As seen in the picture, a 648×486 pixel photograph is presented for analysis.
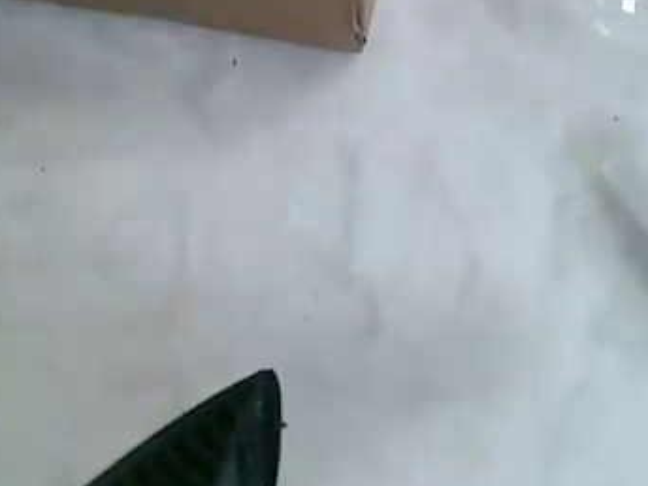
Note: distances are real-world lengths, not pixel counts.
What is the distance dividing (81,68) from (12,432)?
0.274 ft

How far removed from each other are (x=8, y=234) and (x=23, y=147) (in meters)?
0.02

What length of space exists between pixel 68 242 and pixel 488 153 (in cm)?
9.5

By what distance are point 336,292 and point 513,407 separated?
44mm

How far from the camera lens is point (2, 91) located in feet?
0.66

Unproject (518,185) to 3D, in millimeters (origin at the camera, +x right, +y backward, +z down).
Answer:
(43, -187, -13)

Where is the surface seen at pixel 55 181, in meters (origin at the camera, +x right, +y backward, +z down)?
(-0.060, -0.192, -0.014)

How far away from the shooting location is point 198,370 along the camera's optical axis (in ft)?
0.59

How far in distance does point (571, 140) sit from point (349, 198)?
5.1cm

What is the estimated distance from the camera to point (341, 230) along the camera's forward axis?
0.610 ft

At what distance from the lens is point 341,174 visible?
0.622 feet

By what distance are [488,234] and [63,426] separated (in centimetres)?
9.9

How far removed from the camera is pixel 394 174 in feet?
0.62

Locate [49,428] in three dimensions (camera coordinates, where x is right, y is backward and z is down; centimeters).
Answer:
(-5.7, -17.7, 3.9)

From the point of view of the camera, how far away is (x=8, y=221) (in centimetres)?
19.0

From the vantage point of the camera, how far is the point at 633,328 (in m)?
0.18

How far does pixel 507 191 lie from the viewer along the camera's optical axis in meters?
0.19

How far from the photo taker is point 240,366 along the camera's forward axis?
7.04 inches
